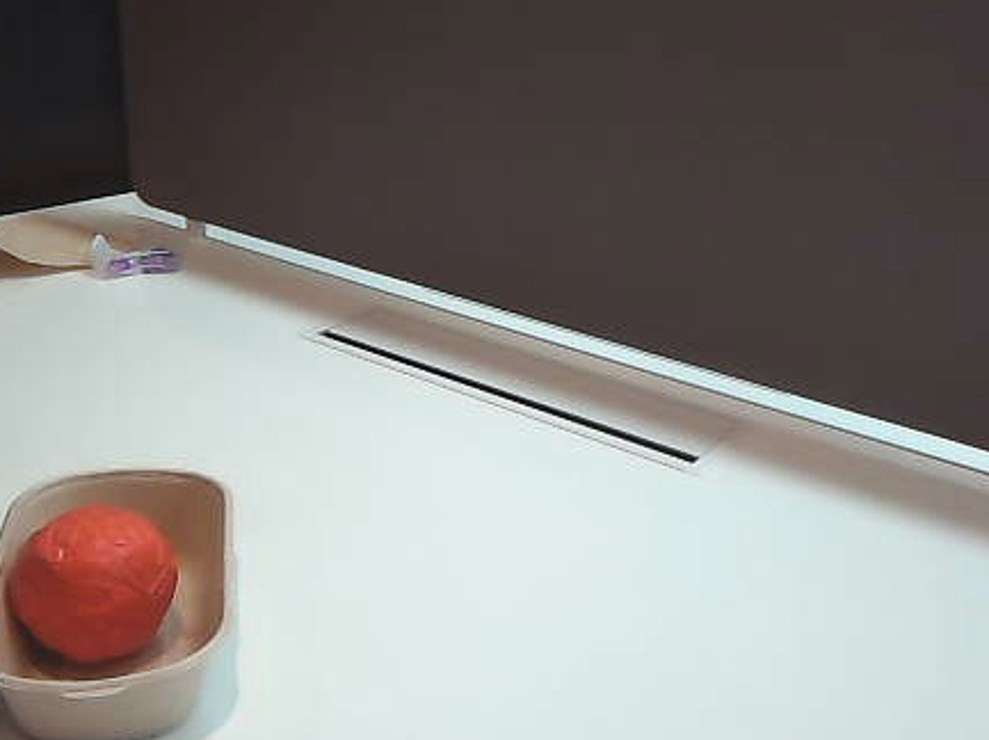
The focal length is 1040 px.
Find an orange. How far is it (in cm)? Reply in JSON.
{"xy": [92, 583], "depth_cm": 47.9}
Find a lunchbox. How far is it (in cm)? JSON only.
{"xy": [197, 604], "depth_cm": 55.5}
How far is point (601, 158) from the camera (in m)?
0.852
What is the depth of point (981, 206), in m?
0.704
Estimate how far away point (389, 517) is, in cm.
66.2
